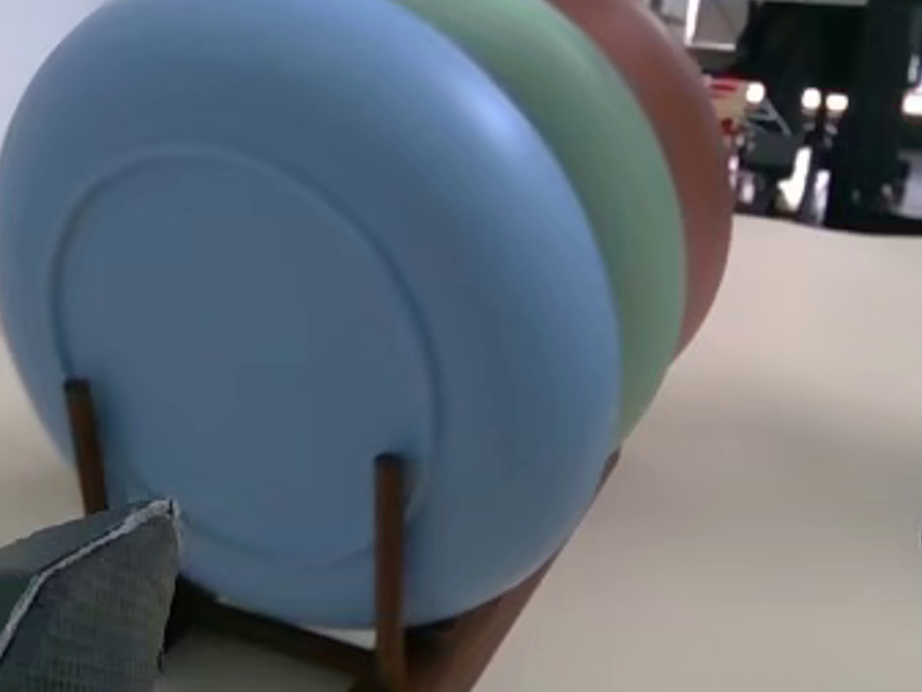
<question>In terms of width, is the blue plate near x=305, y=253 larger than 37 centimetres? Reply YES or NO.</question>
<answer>NO</answer>
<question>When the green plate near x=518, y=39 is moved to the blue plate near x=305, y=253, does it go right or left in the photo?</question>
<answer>Left</answer>
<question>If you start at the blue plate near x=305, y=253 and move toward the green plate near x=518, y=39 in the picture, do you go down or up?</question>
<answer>Up</answer>
